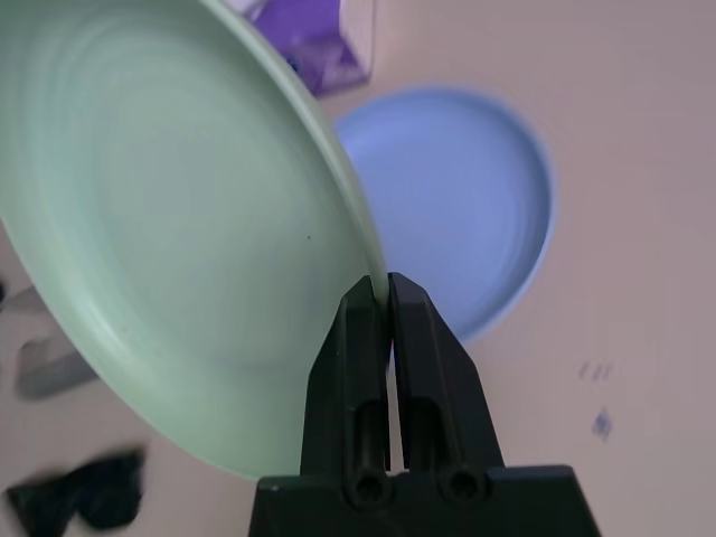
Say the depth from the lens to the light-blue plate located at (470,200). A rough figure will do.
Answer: 29 centimeters
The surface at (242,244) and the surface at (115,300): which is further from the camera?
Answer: the surface at (115,300)
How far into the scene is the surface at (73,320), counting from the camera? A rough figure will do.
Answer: 19 centimeters
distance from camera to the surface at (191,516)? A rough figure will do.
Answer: 30 centimeters
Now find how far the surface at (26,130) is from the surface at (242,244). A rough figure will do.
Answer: 9 centimeters
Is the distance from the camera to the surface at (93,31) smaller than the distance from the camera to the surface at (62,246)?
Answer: yes
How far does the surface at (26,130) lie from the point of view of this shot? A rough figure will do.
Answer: 17 centimeters
